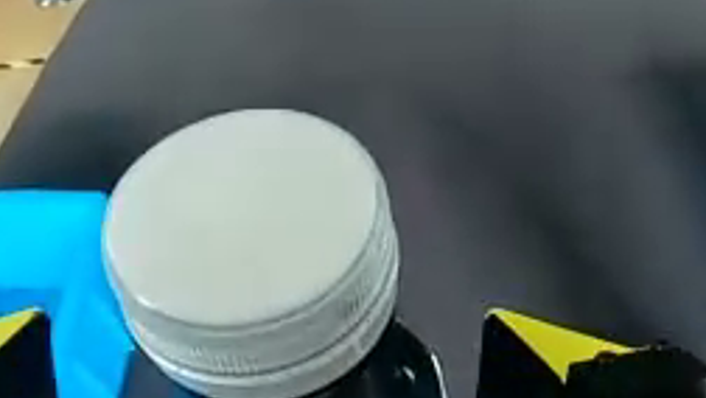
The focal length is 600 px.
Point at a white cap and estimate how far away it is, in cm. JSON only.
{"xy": [253, 250], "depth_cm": 7.0}
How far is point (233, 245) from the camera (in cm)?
7.1
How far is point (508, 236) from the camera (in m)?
0.293
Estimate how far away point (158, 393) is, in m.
0.252
